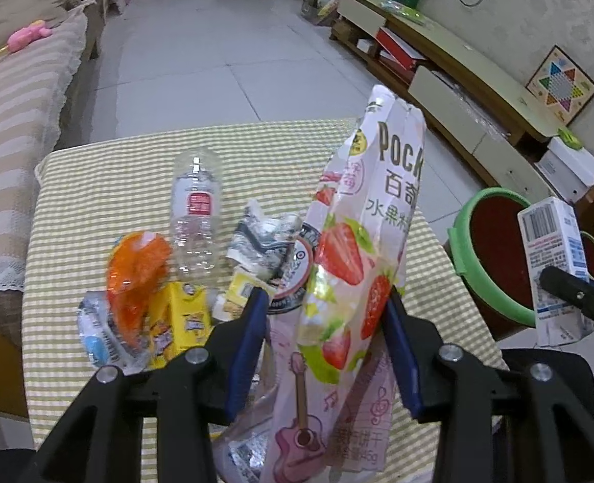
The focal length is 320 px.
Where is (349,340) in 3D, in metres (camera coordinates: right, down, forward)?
(0.016, 0.031, 0.093)

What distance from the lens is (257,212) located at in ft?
1.116

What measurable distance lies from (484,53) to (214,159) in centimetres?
167.3

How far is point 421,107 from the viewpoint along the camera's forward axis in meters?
1.335

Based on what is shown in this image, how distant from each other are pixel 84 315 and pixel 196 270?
4.83 inches

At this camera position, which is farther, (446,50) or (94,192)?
(446,50)

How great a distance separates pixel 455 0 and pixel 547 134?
3.419 ft

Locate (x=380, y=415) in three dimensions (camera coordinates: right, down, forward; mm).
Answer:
(29, 66, 101)

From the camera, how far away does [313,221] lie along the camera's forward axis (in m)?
0.111

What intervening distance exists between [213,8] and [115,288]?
102.03 inches

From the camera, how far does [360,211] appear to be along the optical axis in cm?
9.9

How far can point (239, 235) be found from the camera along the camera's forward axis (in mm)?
307

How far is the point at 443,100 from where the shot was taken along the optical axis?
1.201 metres

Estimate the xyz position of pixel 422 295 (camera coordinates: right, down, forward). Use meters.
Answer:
(0.148, 0.066, 0.350)

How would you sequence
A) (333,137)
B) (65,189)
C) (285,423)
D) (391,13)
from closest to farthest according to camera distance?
(285,423) < (65,189) < (333,137) < (391,13)

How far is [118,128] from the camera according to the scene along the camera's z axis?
3.419 feet

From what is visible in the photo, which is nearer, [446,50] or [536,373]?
[536,373]

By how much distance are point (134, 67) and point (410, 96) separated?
145.4cm

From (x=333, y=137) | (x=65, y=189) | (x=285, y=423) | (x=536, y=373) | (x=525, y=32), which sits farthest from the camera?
(x=525, y=32)

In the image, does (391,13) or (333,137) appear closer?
(333,137)

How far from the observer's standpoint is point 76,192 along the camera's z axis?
340 millimetres

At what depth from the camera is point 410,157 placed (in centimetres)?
11.1

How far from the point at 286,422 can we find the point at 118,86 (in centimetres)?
161.4
